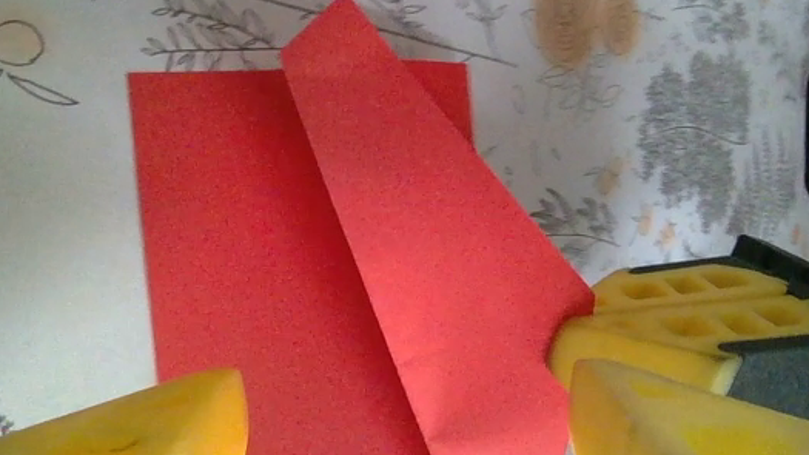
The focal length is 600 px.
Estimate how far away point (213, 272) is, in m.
0.136
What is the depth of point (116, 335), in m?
0.123
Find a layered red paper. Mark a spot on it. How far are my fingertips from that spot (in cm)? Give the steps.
Where the fingertips would meet: at (408, 393), depth ≈ 9.4 cm
Layered red paper: at (293, 269), depth ≈ 15.1 cm
Ahead = object depth - fingertip depth = 15.1 - 9.4 = 5.7 cm
Right of the fingertips ≈ -2.8 cm
Down from the fingertips ≈ -1.0 cm
Distance = sqrt(ahead^2 + right^2 + down^2) = sqrt(5.7^2 + (-2.8)^2 + (-1.0)^2) = 6.4 cm
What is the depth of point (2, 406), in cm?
11.0
